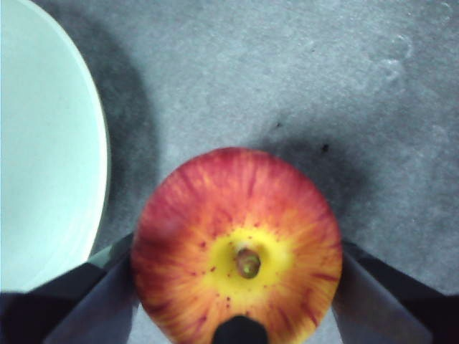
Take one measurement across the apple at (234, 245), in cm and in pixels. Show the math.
Real size ≈ 6.1 cm
Endpoints: (133, 245), (341, 245)
Apparent size = 341 - 133 = 208 px
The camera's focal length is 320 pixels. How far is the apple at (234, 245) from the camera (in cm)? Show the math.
Distance from the camera = focal length × real size / apparent size = 320 × 6.1 / 208 = 9.4 cm
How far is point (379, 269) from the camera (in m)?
0.096
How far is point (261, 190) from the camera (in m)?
0.090
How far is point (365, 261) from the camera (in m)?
0.100
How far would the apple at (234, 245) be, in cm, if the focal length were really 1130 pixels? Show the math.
Distance from the camera = focal length × real size / apparent size = 1130 × 6.1 / 208 = 33.1 cm
